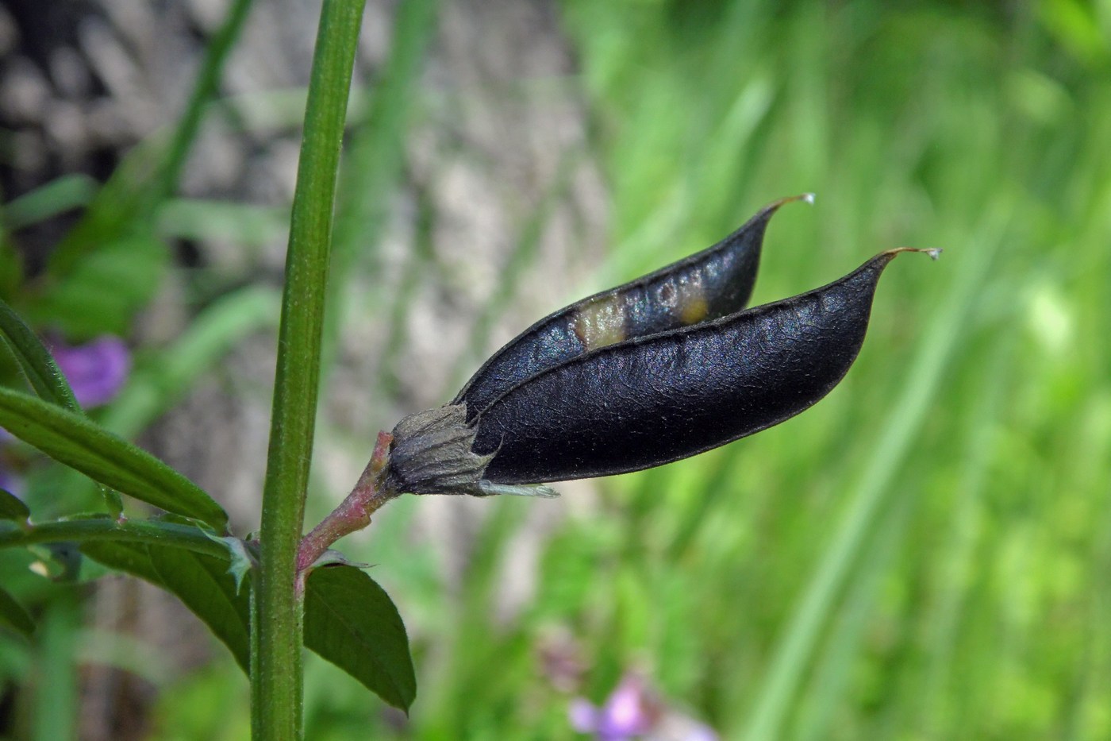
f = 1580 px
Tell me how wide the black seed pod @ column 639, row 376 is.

Probably around 0.8 cm.

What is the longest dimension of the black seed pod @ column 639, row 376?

It comes to about 2.7 cm.

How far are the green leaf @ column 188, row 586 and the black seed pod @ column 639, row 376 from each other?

Around 2.4 cm.

